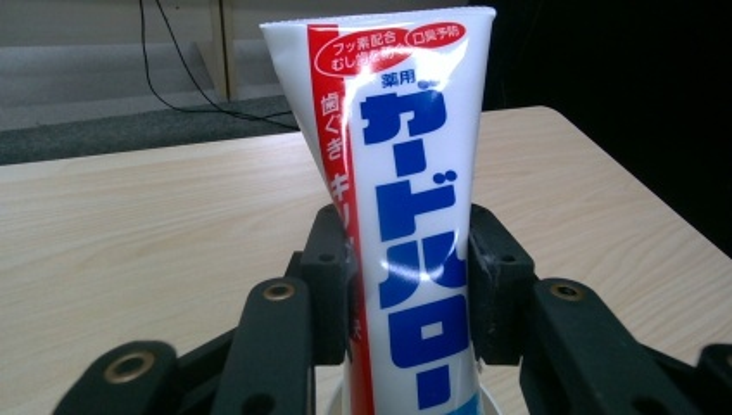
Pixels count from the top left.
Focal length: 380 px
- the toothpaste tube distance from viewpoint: 8.4 centimetres
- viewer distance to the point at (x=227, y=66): 139.5 centimetres
